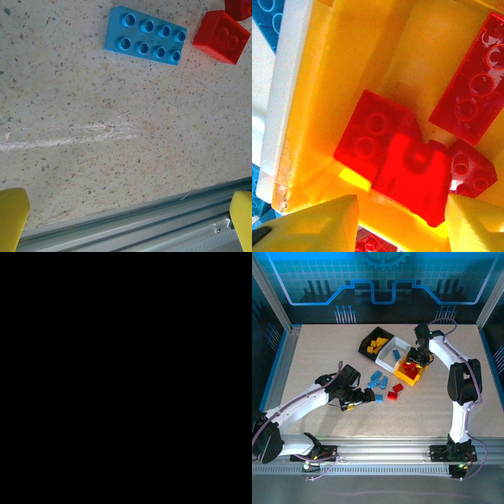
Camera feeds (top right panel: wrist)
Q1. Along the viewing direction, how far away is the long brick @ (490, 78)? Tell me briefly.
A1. About 0.105 m.

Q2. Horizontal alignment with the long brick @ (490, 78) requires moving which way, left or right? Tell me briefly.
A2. From what I can see, right.

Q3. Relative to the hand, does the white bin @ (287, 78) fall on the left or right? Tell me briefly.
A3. Left!

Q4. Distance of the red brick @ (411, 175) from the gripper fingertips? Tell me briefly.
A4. Something like 0.027 m.

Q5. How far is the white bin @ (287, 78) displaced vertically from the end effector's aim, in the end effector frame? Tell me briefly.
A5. Roughly 0.055 m up.

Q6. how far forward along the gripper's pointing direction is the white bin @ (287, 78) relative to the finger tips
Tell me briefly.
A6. The white bin @ (287, 78): 0.010 m.

